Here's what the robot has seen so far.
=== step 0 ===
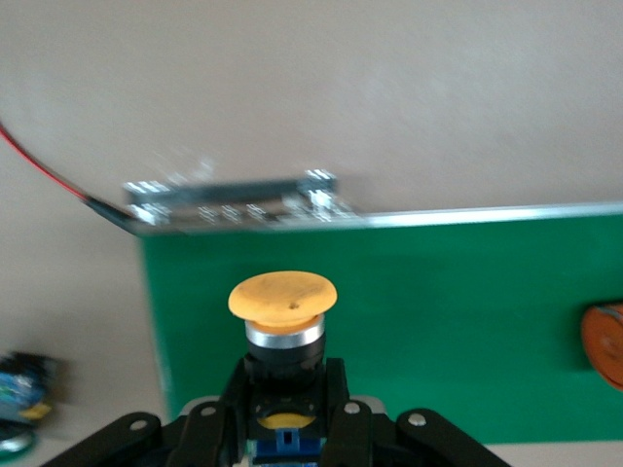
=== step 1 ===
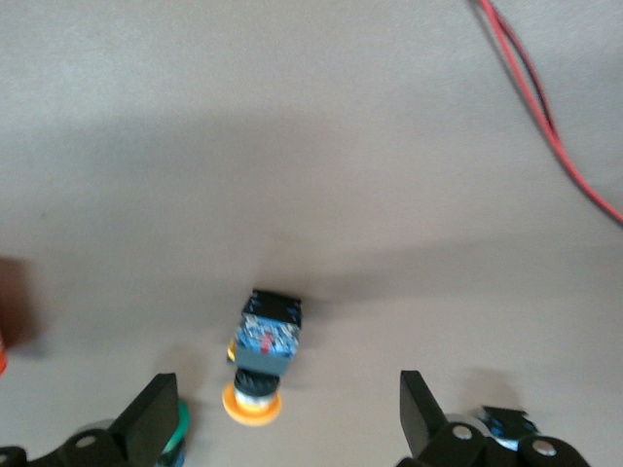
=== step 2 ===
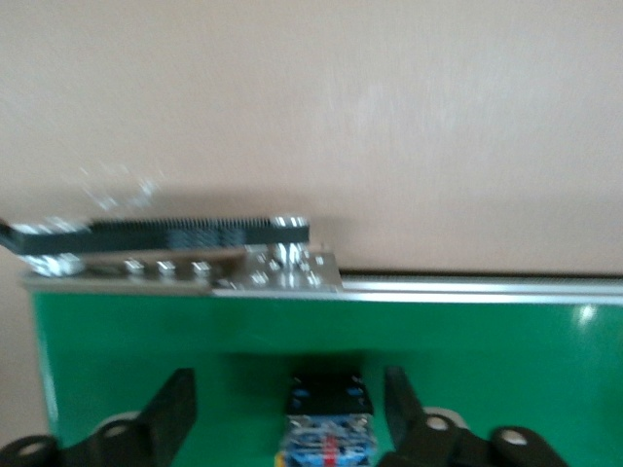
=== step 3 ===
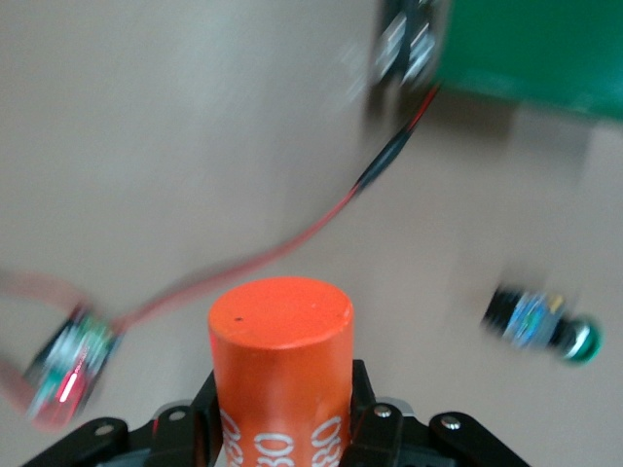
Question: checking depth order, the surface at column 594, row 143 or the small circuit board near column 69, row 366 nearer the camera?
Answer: the small circuit board near column 69, row 366

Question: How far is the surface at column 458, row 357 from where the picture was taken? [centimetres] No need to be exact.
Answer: about 30 cm

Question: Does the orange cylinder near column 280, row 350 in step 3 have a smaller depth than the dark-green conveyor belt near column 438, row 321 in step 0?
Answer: yep

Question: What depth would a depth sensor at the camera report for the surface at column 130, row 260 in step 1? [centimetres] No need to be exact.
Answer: about 23 cm

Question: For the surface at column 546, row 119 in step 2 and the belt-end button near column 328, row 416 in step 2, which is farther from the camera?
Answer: the surface at column 546, row 119 in step 2

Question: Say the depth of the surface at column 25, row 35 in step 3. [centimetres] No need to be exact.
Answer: about 22 cm

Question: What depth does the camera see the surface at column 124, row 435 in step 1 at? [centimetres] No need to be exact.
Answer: about 11 cm

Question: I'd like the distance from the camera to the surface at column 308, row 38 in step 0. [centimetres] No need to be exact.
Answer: about 25 cm

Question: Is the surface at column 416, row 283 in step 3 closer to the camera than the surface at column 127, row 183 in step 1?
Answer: nope

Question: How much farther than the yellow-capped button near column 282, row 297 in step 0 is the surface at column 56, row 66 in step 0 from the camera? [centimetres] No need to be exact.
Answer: about 12 cm

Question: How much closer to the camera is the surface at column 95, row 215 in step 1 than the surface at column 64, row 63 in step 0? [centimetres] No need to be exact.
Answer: 4 cm

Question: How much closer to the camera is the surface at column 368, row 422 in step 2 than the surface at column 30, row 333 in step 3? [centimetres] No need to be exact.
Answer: 9 cm

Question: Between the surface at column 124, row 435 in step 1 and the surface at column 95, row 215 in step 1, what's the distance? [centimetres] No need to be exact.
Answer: about 15 cm

